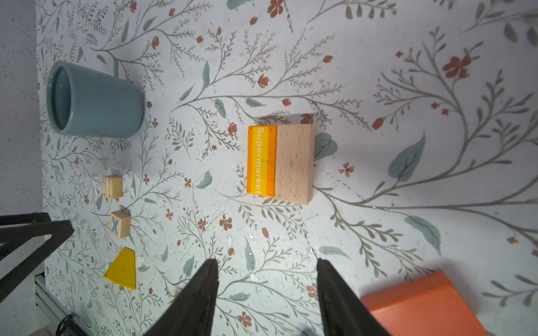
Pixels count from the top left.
In the camera image, the plain natural wood block at <294, 174> is absent from which side of the teal cup: left or right?

Left.

Is the left half of the image free of the teal cup?

No.

